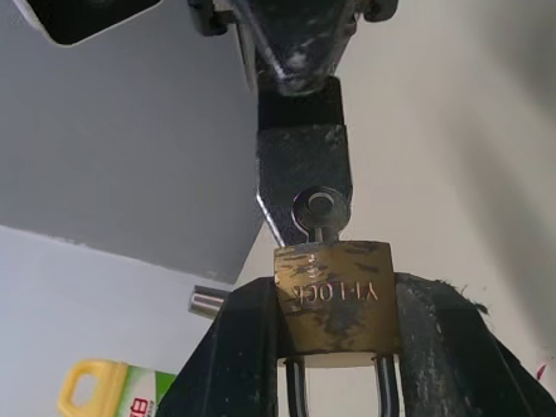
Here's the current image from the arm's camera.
Give the depth of the brass padlock located at (x=335, y=299) relative to the camera. (Unit: centimetres) Reply in plain English.
Depth: 9.1cm.

Which of these is closer to the viewer: the surface at (x=81, y=232) or the surface at (x=119, y=371)? Reply in plain English.
The surface at (x=119, y=371) is in front.

Tell me the distance between the small silver key located at (x=317, y=211) and the brass padlock located at (x=335, y=299). (Unit: centimetres) Reply in plain English.
approx 2.7cm

Given 17cm, is the small silver key located at (x=317, y=211) nearer the camera than that?
Yes.

